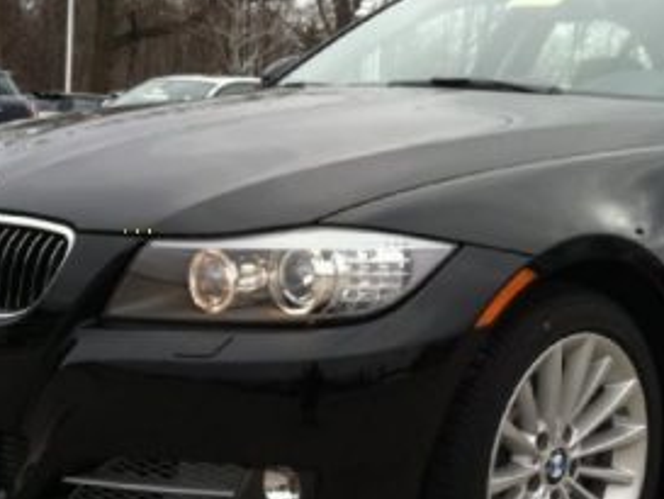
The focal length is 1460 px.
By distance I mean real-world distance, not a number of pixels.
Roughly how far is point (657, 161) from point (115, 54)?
152ft

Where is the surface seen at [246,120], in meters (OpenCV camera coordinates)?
(-0.20, -0.31, 3.54)

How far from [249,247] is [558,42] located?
5.42 ft

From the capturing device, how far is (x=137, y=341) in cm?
273

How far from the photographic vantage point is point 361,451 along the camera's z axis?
8.90 feet

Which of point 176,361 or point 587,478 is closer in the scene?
point 176,361

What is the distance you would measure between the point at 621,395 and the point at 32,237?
130 centimetres

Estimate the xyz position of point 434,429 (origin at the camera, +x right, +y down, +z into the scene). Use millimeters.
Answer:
(196, 346, 2780)

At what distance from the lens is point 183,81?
733 inches

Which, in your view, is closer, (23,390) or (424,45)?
(23,390)

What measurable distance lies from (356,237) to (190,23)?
43490 millimetres

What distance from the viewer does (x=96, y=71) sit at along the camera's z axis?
4543 cm

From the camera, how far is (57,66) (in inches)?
2192

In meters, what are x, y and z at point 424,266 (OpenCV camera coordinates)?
(0.18, 0.03, 2.80)

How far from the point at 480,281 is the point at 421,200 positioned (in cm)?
20

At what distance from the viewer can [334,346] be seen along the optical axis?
2.69m

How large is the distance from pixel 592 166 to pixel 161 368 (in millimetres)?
1087

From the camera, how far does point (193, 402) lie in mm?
2696

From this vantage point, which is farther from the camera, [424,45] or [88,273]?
[424,45]

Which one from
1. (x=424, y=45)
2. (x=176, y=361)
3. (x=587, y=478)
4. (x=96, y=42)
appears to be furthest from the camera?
(x=96, y=42)

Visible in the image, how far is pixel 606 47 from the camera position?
13.1 ft

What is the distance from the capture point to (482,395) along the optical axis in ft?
9.32

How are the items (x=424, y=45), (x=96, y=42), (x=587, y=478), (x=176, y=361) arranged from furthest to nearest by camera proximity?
(x=96, y=42) > (x=424, y=45) > (x=587, y=478) > (x=176, y=361)
